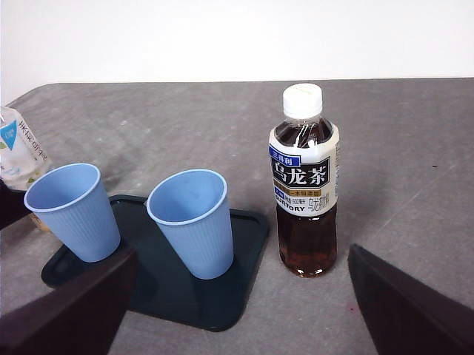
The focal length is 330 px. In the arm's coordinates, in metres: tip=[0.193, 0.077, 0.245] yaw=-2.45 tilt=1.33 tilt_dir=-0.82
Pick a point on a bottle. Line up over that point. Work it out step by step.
Bottle: at (304, 148)
Where the gripper would land: below the image
Gap right in the image ≈ 0.038 m
Gap up in the image ≈ 0.146 m
Image right, in the arm's axes = (cos(yaw), sin(yaw)) = (cos(-2.45), sin(-2.45)) = (-0.770, -0.638)
Image up, in the arm's axes = (-sin(yaw), cos(yaw)) = (0.638, -0.770)
Move = gap right * image right + gap up * image up = 0.038 * (-0.770, -0.638) + 0.146 * (0.638, -0.770) = (0.064, -0.137) m
Goal = tip + move = (0.193, 0.077) + (0.064, -0.137) = (0.257, -0.060) m
Distance to move = sqrt(0.064^2 + (-0.137)^2) = 0.151 m
Already lined up (within 0.02 m)? 0.151 >= 0.02, so no
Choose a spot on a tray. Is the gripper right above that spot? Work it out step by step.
Tray: at (168, 293)
Where the gripper would land: below the image
Gap right in the image ≈ -0.130 m
Gap up in the image ≈ 0.148 m
Image right, in the arm's axes = (cos(yaw), sin(yaw)) = (cos(-2.45), sin(-2.45)) = (-0.770, -0.638)
Image up, in the arm's axes = (-sin(yaw), cos(yaw)) = (0.638, -0.770)
Move = gap right * image right + gap up * image up = -0.130 * (-0.770, -0.638) + 0.148 * (0.638, -0.770) = (0.195, -0.031) m
Goal = tip + move = (0.193, 0.077) + (0.195, -0.031) = (0.388, 0.046) m
Distance to move = sqrt(0.195^2 + (-0.031)^2) = 0.197 m
Lined up (within 0.02 m)? 0.197 >= 0.02, so no
